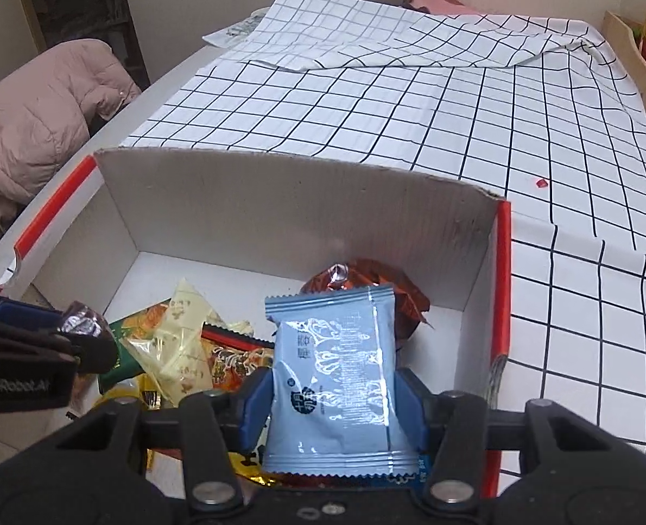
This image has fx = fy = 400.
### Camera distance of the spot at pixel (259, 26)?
0.670 m

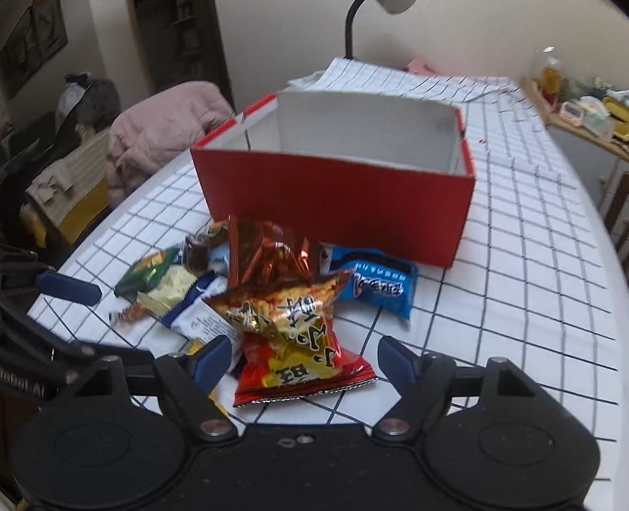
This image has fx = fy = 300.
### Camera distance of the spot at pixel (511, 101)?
0.666 m

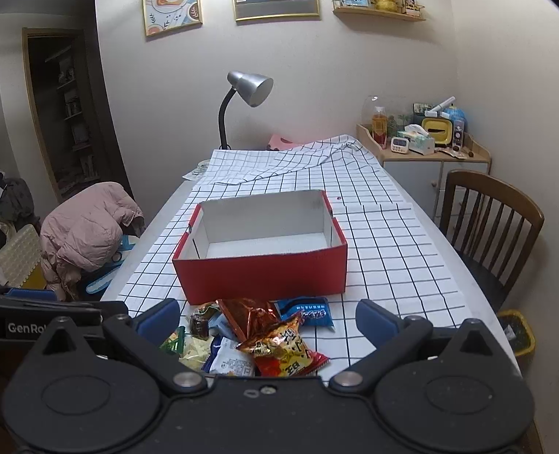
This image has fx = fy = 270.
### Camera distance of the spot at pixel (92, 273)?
1.037 m

